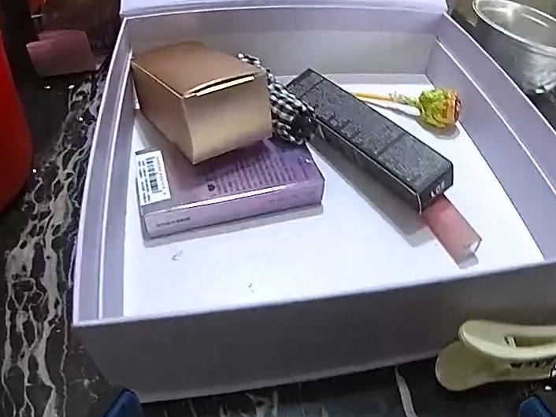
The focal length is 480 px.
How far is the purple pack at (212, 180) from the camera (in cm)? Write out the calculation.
Real size ≈ 9.0 cm
Opposite edges: (137, 196), (313, 159)
Size in pixels = √((313 − 137)² + (196 − 159)²) = 180 px
Distance from the camera = focal length × real size / size in pixels = 480 × 9.0 / 180 = 24.0 cm
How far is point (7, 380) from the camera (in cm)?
17.1
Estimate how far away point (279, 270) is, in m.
0.22
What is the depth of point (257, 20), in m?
0.28
